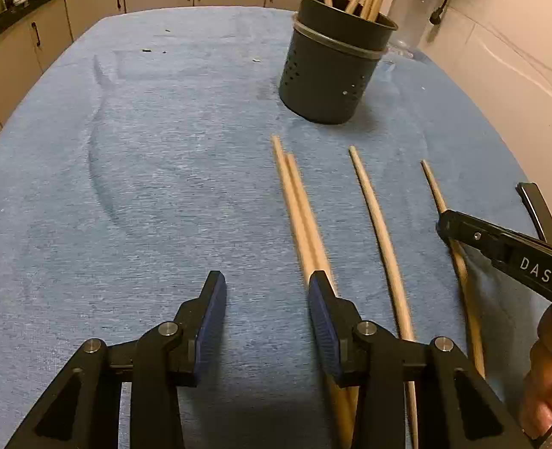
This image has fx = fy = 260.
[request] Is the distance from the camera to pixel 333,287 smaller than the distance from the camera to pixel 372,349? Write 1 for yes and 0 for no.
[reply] 0
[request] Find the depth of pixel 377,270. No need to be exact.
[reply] about 151 mm
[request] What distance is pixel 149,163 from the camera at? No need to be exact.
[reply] about 161 mm
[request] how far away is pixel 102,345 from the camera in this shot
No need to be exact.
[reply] about 65 mm
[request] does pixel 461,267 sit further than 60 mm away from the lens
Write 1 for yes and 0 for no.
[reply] 1
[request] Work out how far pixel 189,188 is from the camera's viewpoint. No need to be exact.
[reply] about 156 mm
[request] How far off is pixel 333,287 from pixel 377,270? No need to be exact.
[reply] about 33 mm
